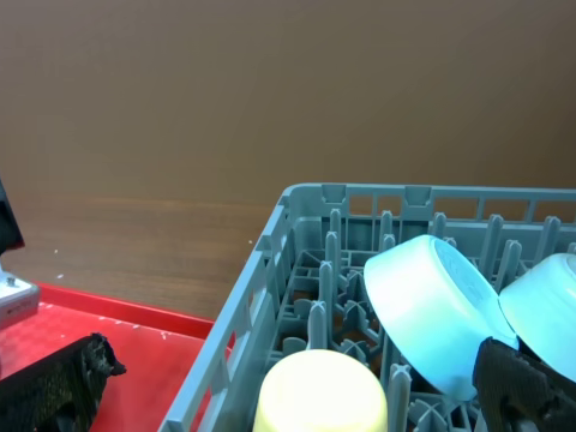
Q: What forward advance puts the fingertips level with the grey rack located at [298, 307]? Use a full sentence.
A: Moving straight along its axis, the tool tip reaches the level of the grey rack after 23.1 cm.
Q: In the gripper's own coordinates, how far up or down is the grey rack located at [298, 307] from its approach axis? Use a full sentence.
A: The up/down offset of the grey rack located at [298, 307] from the tool axis, in the tool frame, is 16.5 cm down.
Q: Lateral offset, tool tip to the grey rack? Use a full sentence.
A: The left/right gap between the gripper fingers and the grey rack measures 0.6 cm right.
